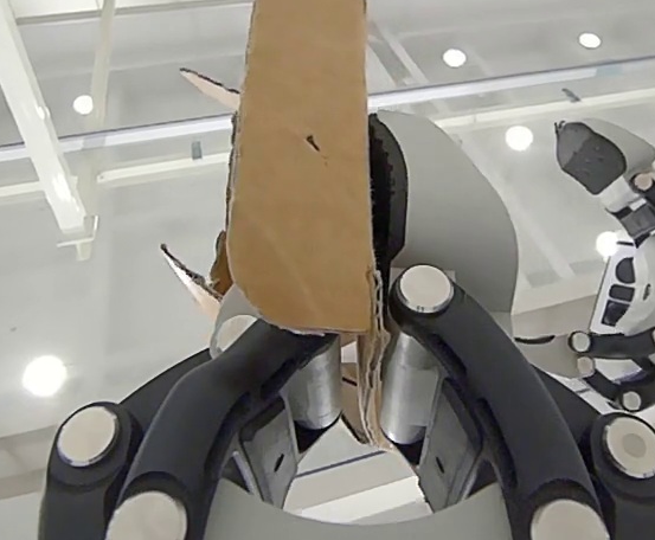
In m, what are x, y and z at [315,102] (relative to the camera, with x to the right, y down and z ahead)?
(-0.003, -0.028, 0.096)

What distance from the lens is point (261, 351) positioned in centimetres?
9.1

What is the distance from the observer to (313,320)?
88mm

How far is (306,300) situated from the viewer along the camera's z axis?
8.8 cm

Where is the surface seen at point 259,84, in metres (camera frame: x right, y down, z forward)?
(-0.013, -0.031, 0.095)

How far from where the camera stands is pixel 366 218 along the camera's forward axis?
9.3cm

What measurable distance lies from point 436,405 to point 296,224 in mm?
36

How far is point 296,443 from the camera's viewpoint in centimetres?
10.4

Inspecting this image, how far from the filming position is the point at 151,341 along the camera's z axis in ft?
12.41

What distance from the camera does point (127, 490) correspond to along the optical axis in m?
0.07

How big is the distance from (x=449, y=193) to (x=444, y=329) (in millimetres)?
32

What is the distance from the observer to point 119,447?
0.268 feet

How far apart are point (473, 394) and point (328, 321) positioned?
0.02 meters

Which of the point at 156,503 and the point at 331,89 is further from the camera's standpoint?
the point at 331,89

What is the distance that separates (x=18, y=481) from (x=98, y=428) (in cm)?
405.3

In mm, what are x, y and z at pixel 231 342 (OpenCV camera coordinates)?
(-16, 11, 96)

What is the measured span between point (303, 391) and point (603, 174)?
23.7 centimetres

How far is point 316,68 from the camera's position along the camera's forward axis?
0.319ft

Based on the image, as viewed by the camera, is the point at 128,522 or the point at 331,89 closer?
the point at 128,522

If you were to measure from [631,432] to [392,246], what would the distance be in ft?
0.16
